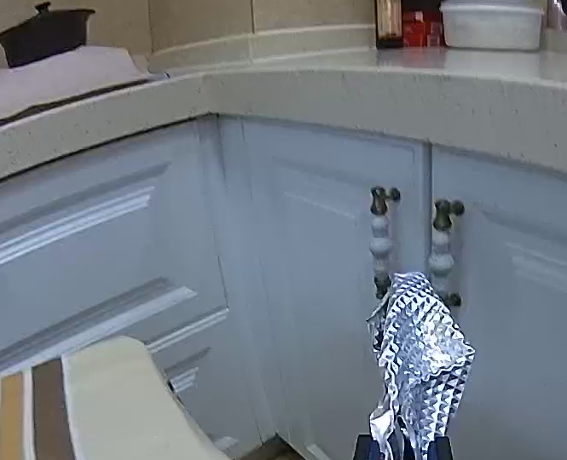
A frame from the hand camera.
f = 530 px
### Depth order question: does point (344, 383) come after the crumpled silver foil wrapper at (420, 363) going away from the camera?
yep

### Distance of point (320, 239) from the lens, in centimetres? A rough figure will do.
63 centimetres

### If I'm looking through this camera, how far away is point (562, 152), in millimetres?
311 millimetres

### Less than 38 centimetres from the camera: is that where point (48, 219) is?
nope

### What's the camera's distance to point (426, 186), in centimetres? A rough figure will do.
46 centimetres

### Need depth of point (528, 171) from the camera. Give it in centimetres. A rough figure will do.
37 centimetres

